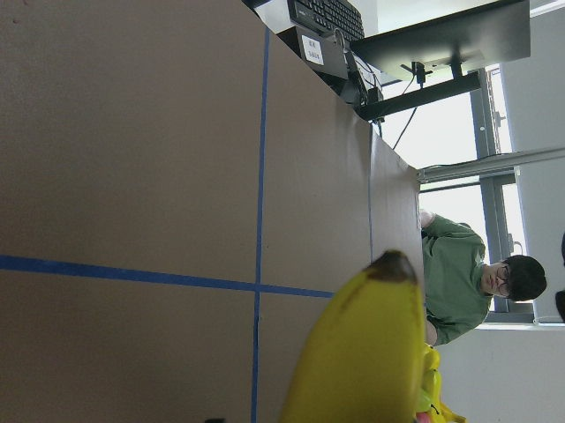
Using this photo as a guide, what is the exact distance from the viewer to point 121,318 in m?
0.366

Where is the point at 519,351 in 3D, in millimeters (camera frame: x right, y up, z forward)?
(1151, -672, 1984)

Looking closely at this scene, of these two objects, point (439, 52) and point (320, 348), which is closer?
point (320, 348)

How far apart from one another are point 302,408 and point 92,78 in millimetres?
362

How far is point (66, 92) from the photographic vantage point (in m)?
0.347

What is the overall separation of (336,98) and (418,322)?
76.7 centimetres

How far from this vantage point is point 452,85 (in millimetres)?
971

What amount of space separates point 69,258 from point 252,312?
0.250m

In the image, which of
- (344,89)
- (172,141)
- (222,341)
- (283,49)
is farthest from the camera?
(344,89)

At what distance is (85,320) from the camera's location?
0.337 m

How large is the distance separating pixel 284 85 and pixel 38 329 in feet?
1.618

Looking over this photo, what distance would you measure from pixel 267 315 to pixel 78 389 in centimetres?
26.3

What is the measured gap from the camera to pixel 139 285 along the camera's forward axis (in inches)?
15.21

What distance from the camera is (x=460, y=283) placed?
1878 mm

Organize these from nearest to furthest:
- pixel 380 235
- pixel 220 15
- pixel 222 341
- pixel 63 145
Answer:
pixel 63 145, pixel 222 341, pixel 220 15, pixel 380 235

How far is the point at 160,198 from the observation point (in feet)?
1.373

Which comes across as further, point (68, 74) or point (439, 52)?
point (439, 52)

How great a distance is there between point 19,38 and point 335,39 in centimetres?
80.1

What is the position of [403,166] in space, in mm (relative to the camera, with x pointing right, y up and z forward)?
(344, 131, 1161)

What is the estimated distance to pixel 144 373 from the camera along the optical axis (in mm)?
379

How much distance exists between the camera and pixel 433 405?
822 mm

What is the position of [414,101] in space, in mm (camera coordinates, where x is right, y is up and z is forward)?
(330, 280, 1026)

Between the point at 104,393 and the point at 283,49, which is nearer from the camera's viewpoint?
the point at 104,393
